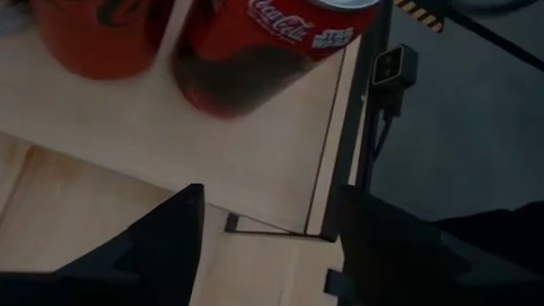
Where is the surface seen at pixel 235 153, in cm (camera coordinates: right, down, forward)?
(-2.3, 0.0, 22.5)

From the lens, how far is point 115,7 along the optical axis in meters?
0.127

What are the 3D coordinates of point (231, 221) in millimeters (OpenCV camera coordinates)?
(-40, 68, 362)

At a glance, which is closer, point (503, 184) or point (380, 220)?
point (380, 220)

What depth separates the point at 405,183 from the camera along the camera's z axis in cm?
157.1

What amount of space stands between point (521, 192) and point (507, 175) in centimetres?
11.6

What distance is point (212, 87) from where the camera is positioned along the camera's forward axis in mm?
182

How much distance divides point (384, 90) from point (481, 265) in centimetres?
41.6

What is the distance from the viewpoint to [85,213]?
1.008 ft

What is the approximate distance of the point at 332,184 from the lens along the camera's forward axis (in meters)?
0.232

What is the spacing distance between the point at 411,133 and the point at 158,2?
5.356 ft

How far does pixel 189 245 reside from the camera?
84mm

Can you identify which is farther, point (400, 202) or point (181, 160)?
point (400, 202)

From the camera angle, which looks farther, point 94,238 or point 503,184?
point 503,184

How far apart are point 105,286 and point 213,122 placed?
18.2 cm

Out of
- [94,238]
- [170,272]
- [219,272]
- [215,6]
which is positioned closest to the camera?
[170,272]

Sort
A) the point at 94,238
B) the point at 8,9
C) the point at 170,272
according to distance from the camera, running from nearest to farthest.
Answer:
1. the point at 170,272
2. the point at 8,9
3. the point at 94,238

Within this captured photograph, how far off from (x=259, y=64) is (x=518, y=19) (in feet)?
8.516

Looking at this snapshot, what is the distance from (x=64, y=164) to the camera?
30.6cm

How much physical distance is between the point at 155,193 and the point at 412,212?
1413 millimetres

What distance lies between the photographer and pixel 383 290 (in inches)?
3.21

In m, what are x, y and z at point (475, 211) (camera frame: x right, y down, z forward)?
(0.904, 0.260, 1.721)

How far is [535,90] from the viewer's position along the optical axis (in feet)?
6.927
